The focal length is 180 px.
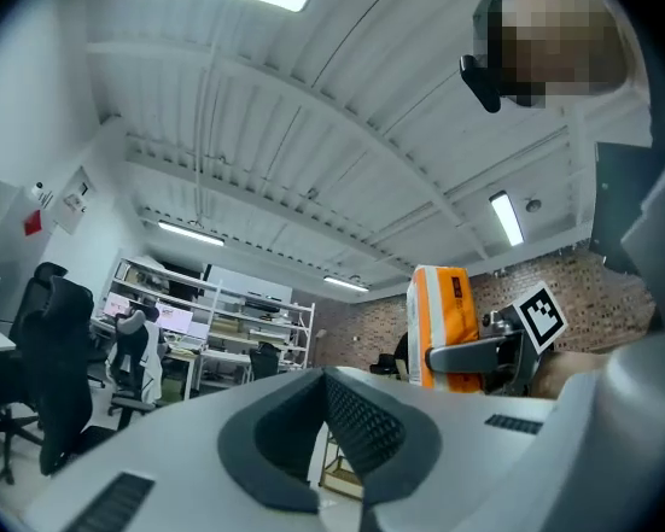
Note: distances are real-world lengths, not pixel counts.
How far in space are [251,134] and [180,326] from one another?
4.019m

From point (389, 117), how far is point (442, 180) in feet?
4.130

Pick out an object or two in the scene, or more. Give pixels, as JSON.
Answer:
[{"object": "pack", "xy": [445, 311]}]

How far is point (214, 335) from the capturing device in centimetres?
369.3

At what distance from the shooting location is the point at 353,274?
20.399 ft

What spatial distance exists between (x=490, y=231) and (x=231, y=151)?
507.3cm

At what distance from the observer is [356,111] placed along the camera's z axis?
1.770m

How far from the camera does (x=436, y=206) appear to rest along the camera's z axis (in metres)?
2.899

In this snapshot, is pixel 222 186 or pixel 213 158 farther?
pixel 222 186

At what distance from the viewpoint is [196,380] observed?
2.653 metres

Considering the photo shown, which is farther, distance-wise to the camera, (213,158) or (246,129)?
(213,158)

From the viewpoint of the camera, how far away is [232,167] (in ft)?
8.815

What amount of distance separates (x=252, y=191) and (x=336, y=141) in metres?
1.894

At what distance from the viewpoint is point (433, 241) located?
3868 millimetres

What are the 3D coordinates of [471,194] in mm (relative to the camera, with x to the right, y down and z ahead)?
(2283, -1191, 2481)

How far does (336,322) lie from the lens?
310.90 inches

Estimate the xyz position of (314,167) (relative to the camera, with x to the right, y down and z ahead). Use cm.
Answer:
(-27.6, -154.2, 262.3)

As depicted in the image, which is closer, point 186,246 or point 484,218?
point 484,218
